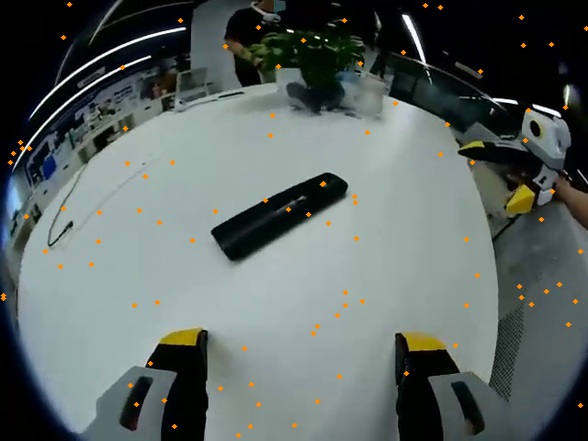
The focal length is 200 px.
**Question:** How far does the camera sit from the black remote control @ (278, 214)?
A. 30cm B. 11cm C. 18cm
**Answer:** C

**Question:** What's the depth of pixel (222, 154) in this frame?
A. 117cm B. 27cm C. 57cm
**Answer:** B

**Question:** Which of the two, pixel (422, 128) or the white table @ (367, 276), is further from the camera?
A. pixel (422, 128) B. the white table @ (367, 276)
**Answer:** A

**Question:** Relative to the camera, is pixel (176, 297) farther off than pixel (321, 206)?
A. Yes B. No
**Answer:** B

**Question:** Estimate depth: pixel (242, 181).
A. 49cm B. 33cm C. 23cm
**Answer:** C

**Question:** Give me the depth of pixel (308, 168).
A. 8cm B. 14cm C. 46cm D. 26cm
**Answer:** D

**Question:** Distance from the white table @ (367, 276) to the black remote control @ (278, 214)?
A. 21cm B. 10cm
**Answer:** B

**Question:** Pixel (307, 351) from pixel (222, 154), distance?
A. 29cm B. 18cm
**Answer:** A

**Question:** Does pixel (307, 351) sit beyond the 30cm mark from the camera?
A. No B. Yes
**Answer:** A

